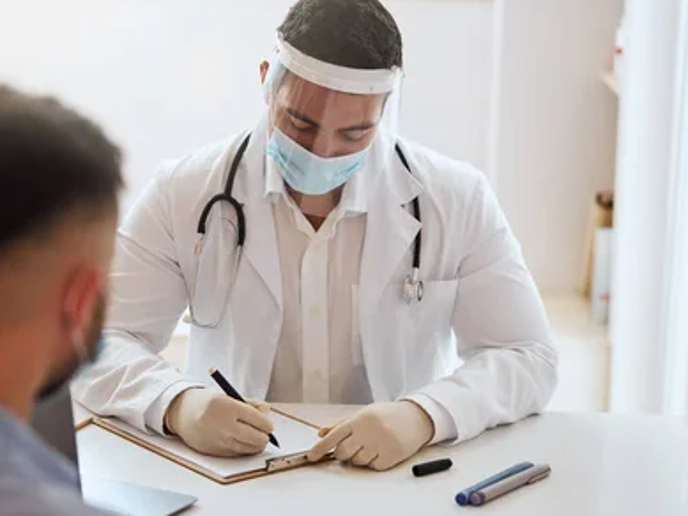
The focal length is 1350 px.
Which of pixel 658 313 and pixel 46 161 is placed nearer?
pixel 46 161

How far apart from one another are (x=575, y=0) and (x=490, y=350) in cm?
180

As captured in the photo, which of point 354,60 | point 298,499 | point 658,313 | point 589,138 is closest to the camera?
point 298,499

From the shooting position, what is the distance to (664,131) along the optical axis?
2973 millimetres

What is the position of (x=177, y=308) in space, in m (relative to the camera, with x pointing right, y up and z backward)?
(-0.27, -0.08, -2.17)

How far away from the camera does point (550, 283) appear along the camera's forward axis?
148 inches

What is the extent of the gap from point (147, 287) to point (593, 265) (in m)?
1.81

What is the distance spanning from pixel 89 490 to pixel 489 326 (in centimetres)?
72

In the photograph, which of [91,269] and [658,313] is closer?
[91,269]

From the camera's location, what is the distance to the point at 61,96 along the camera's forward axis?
1.06m

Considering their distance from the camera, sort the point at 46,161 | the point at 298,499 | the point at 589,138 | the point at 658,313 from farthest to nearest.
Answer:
1. the point at 589,138
2. the point at 658,313
3. the point at 298,499
4. the point at 46,161

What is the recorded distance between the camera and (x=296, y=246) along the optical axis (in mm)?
2164

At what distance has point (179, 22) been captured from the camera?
148 inches

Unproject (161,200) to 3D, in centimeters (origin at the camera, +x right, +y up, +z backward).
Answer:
(-29, 9, -215)

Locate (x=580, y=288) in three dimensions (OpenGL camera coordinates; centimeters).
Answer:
(67, -9, -376)

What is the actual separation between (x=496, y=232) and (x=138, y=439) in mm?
678

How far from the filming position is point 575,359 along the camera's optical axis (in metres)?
3.39

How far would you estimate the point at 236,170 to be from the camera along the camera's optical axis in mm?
2153

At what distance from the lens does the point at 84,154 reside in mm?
984

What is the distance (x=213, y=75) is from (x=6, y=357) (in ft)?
9.48

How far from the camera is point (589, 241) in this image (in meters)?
3.66

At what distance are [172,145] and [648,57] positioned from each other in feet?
4.82

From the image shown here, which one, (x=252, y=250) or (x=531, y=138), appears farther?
(x=531, y=138)
